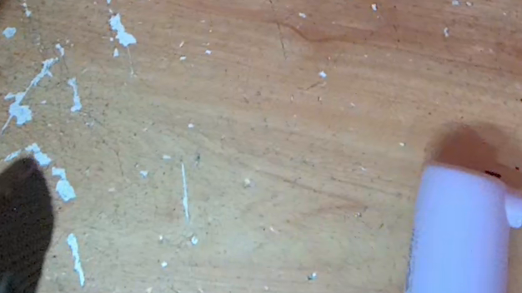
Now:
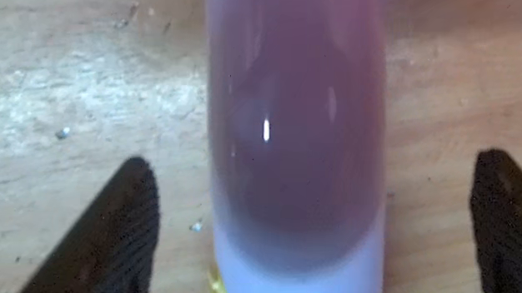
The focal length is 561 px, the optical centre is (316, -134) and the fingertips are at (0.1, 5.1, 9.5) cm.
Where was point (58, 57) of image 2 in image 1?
[321, 225]
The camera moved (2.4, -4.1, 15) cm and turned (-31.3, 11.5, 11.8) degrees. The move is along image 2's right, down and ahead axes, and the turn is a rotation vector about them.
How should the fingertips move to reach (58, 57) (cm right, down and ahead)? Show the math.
Same point in image 1: (321, 225)
Lens distortion: small
Without the rotation = (321, 225) rotated by (31.3, -11.5, -11.8) degrees = (247, -115)
Shift in x = 247 − 58 = 189 px
Pixels from centre = 247 − 316 = -69 px
Depth = (focal length × move right − pixels from centre × move ahead) ÷ shift = (561 × 2.4 − (-69) × 15) ÷ 189 = (1346.4 − (-1035)) ÷ 189 = 2381.4 ÷ 189 = 12.6 cm
Right of the camera ≈ -5.8 cm
Down from the camera ≈ 4.0 cm
Offset = (right, down, depth) − fingertips = (-5.8, 4.0, 12.6) − (0.1, 5.1, 9.5) = (-5.9, -1.1, 3.1) cm
Between the fingers? no
